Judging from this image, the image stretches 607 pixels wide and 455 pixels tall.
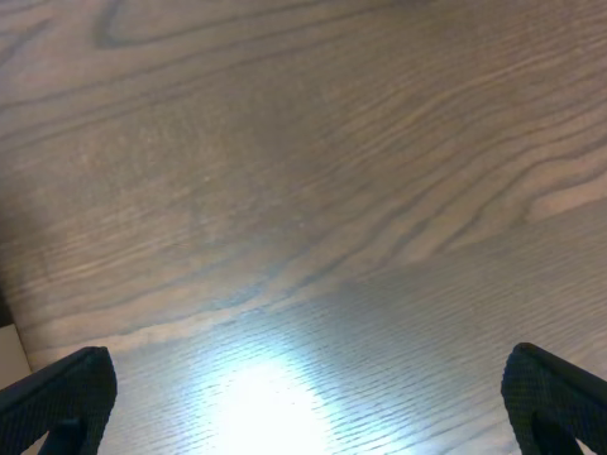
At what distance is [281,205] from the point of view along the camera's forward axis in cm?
33.6

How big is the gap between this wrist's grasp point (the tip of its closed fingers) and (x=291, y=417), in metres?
0.28

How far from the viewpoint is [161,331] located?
0.35 m

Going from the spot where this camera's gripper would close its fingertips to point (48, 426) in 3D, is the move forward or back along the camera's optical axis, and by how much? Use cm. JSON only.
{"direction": "back", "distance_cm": 2.1}

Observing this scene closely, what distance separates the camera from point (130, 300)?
34.8 centimetres

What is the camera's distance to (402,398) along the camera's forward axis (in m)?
0.34

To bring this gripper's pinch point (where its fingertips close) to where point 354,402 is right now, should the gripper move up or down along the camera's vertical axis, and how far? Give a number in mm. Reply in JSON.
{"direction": "down", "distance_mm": 113}

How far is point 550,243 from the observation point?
0.33m

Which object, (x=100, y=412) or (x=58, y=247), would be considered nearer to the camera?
(x=100, y=412)

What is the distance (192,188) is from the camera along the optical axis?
339 mm

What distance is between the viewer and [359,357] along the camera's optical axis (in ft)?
1.12

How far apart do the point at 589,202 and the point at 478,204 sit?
0.290 ft

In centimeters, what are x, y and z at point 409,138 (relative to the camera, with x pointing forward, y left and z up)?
(32.7, -8.5, 7.1)

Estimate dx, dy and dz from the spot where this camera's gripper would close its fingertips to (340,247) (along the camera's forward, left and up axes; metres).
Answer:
(0.241, -0.030, 0.018)

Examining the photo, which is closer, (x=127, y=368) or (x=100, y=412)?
(x=100, y=412)

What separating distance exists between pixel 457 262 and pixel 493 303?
0.05 metres

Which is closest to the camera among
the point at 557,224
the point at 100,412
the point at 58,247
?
the point at 100,412

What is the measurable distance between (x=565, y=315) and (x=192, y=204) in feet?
1.05

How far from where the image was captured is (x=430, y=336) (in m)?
0.34

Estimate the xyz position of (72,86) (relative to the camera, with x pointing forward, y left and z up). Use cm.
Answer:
(33.8, 19.1, 11.7)

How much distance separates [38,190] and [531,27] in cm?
42.3

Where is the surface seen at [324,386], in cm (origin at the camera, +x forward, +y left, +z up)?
(34.5, -1.8, -13.3)

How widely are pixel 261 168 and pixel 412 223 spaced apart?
131 mm

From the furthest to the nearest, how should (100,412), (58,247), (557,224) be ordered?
(58,247) > (557,224) > (100,412)

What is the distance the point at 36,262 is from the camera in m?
0.35

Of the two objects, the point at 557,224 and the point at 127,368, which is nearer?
the point at 557,224

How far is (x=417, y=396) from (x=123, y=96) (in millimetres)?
348
